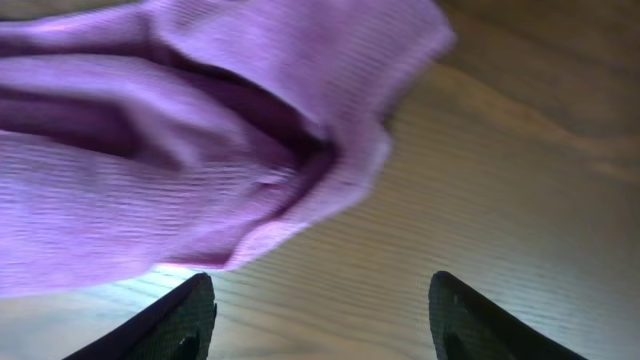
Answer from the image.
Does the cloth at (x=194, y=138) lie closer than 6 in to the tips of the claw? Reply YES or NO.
YES

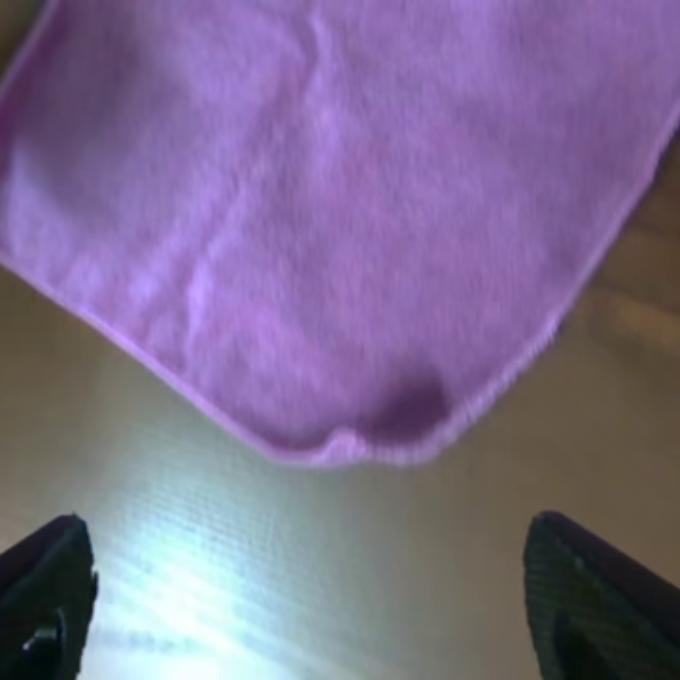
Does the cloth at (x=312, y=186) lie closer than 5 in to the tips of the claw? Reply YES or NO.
NO

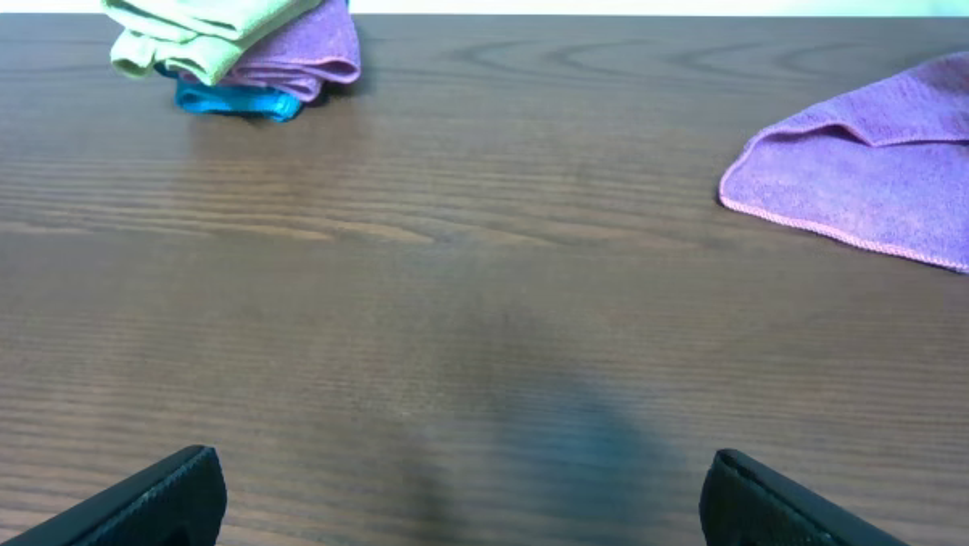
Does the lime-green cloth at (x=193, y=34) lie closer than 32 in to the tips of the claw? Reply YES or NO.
YES

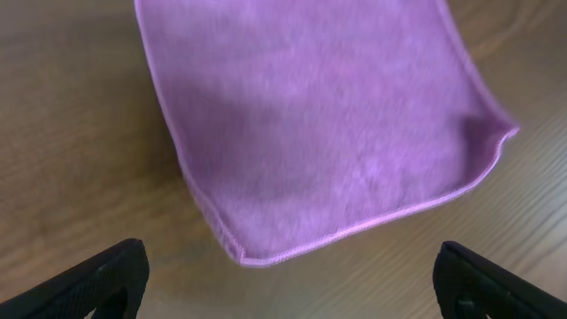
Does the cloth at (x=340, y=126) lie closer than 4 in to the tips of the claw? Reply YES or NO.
NO

